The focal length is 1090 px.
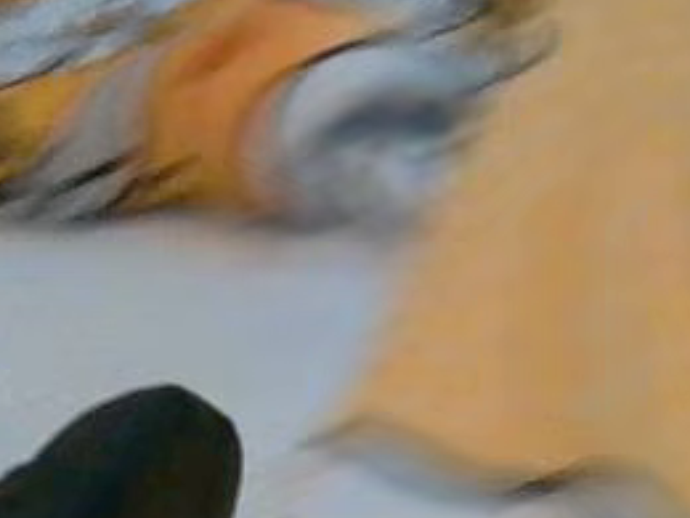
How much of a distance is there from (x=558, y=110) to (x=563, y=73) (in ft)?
0.082

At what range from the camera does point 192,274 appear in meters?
0.493

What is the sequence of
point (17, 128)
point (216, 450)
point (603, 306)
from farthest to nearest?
point (17, 128) → point (603, 306) → point (216, 450)

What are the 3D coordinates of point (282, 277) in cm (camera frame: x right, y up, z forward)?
(-2.6, -0.9, 47.0)

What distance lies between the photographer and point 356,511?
30.8 cm

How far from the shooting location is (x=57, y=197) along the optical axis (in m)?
0.549

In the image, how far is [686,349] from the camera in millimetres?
286

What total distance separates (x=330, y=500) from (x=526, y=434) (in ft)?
0.207

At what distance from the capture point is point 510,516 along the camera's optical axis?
0.277 metres

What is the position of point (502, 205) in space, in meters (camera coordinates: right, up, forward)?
(0.054, 0.017, 0.372)

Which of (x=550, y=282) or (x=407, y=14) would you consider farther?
(x=407, y=14)

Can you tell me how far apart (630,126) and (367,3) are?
0.165m

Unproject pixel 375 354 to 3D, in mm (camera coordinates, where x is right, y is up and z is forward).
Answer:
(10, -33, 361)

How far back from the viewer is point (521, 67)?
1.435 ft

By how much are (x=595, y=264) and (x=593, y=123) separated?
0.240 ft

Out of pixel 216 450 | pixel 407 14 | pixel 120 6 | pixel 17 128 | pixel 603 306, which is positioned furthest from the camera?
pixel 120 6

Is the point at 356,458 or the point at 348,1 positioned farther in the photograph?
the point at 348,1

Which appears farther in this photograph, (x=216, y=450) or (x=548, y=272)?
(x=548, y=272)

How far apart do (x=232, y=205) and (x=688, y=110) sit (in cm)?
21.7

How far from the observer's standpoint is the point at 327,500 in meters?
0.316

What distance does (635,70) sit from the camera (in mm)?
389

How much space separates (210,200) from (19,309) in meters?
0.097

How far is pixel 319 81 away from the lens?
0.463m
